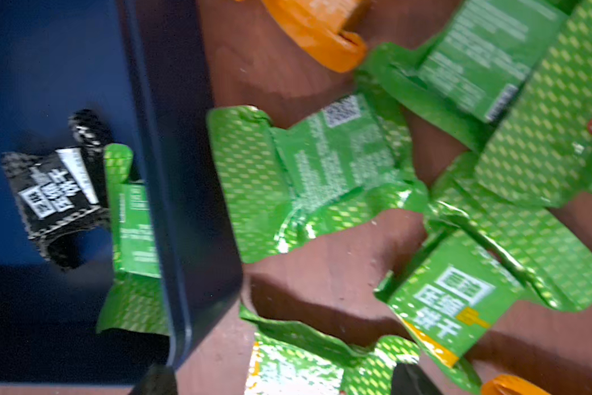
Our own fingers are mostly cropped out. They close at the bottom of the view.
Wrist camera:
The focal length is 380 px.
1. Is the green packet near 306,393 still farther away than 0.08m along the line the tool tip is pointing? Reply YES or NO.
NO
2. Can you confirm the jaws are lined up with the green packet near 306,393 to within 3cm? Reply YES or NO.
NO
